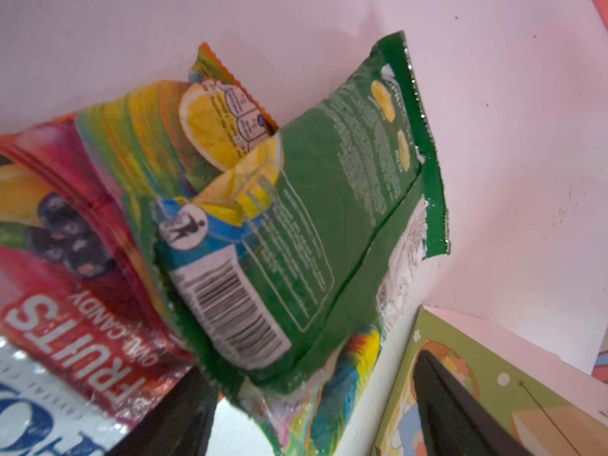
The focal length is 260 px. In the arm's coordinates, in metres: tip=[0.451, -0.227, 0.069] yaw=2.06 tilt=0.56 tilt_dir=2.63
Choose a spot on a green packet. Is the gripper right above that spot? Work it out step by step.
Green packet: at (332, 205)
Going straight down, the gripper lands at: (311, 371)
Error right in the image ~ 0.008 m
Error up in the image ~ 0.058 m
Image right, in the arm's axes = (cos(yaw), sin(yaw)) = (cos(2.06), sin(2.06)) = (-0.470, 0.883)
Image up, in the arm's axes = (-sin(yaw), cos(yaw)) = (-0.883, -0.470)
Move = error right * image right + error up * image up = 0.008 * (-0.470, 0.883) + 0.058 * (-0.883, -0.470) = (-0.055, -0.020) m
New position = tip + move = (0.451, -0.227) + (-0.055, -0.020) = (0.396, -0.247) m
Length of the move = sqrt((-0.055)**2 + (-0.020)**2) = 0.059 m
Lined up (within 0.02 m)? 0.059 >= 0.02, so no
